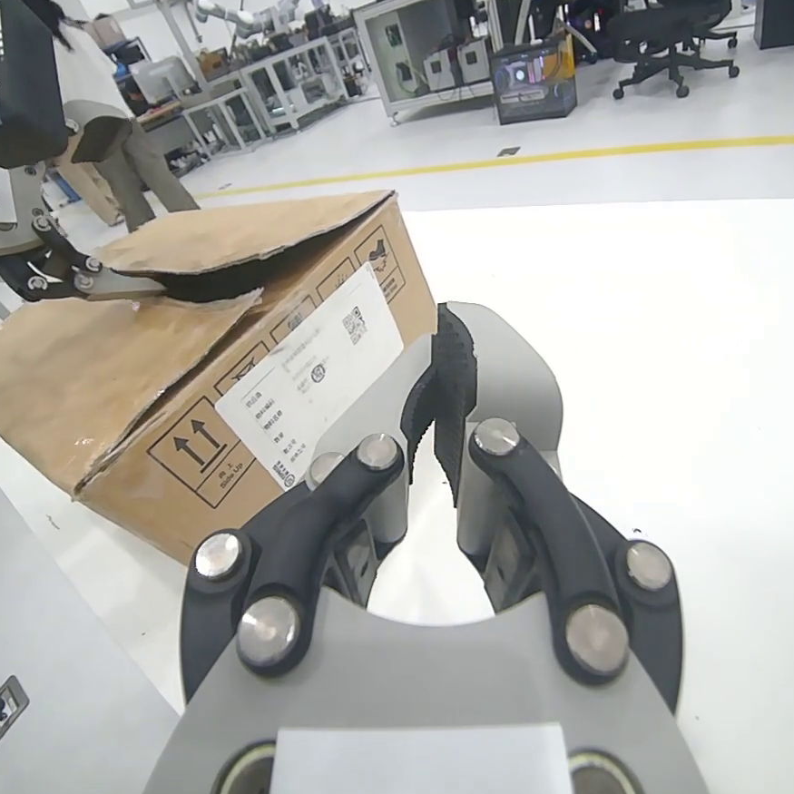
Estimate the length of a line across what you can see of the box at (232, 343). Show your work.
Real span ≈ 24.1 cm
Edge pixels: (45, 476), (403, 224)
Span in pixels = √((403 - 45)² + (476 - 224)²) = 438 px
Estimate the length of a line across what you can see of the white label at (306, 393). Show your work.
Real span ≈ 12.9 cm
Edge pixels: (248, 449), (391, 314)
Span in pixels = √((391 - 248)² + (449 - 314)²) = 197 px
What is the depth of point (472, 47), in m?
2.989
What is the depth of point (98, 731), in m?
0.773
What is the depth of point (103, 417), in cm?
19.9
